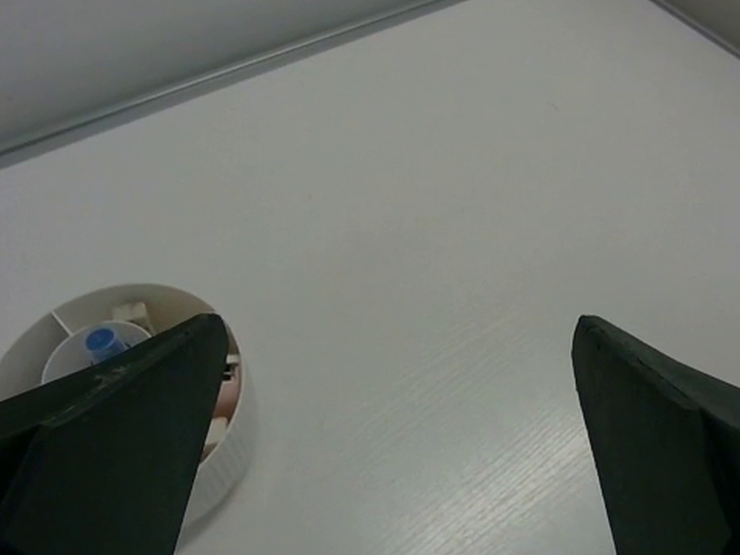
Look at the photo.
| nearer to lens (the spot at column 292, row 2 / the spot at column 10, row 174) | The spot at column 10, row 174. |
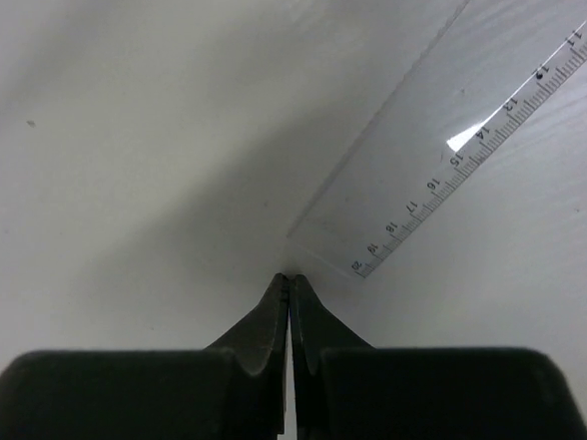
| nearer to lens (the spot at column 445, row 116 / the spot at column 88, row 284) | The spot at column 445, row 116. |
